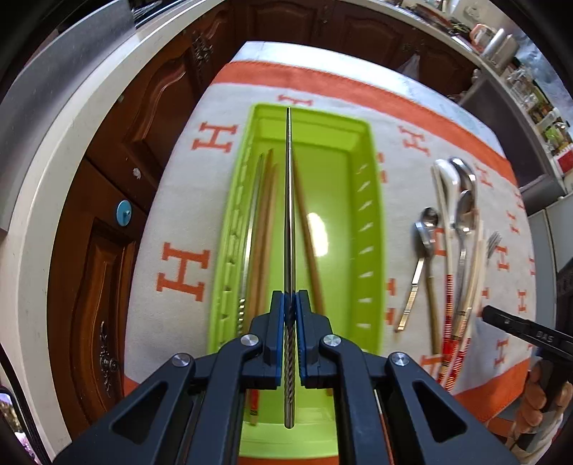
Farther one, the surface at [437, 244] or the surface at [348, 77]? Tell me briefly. The surface at [348, 77] is further.
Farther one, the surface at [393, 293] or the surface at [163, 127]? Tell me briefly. The surface at [163, 127] is further.
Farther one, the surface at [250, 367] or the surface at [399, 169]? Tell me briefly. The surface at [399, 169] is further.
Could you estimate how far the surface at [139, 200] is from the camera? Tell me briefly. Maybe 291 millimeters.
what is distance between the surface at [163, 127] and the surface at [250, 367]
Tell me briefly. About 423 millimeters.
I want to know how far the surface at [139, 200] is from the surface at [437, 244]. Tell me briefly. Somewhere around 421 millimeters.
